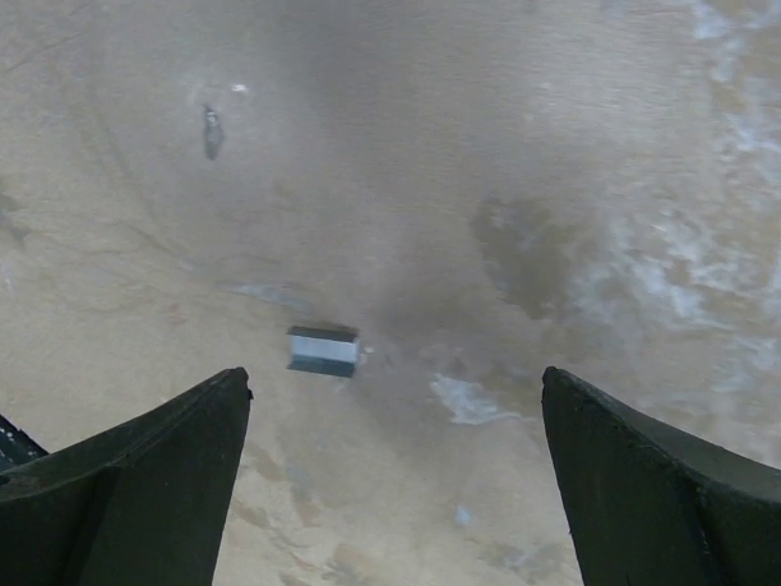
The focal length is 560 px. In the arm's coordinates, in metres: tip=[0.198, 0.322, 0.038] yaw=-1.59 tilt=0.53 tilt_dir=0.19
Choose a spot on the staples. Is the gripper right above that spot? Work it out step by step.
Staples: pixel (323, 351)
Where the gripper would land: (403, 367)
Offset right in the image ~ -0.025 m
Offset up in the image ~ 0.006 m
Image right, in the arm's axes = (cos(yaw), sin(yaw)) = (cos(-1.59), sin(-1.59)) = (-0.019, -1.000)
Image up, in the arm's axes = (-sin(yaw), cos(yaw)) = (1.000, -0.019)
Move = offset right * image right + offset up * image up = -0.025 * (-0.019, -1.000) + 0.006 * (1.000, -0.019) = (0.006, 0.025) m
Target = tip + move = (0.198, 0.322) + (0.006, 0.025) = (0.204, 0.347) m
Length of the move = sqrt(0.006**2 + 0.025**2) = 0.026 m
Lined up (within 0.02 m)? 0.026 >= 0.02, so no
